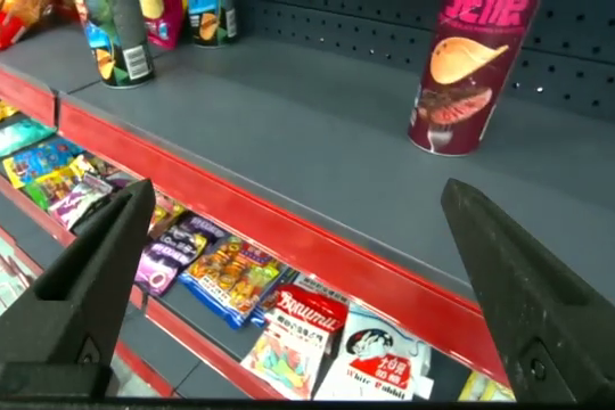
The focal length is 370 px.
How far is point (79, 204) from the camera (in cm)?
88.8
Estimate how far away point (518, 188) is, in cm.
30.4
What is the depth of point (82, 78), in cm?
47.1
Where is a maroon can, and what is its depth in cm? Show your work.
Location: (482, 24)
Edges: (428, 59), (503, 82)
Size in pixels = sqrt((503 - 428)**2 + (82 - 59)**2) = 78 px
Real size ~ 5.8 cm
Depth = focal length * real size / size in pixels = 370 * 5.8 / 78 = 27.5 cm
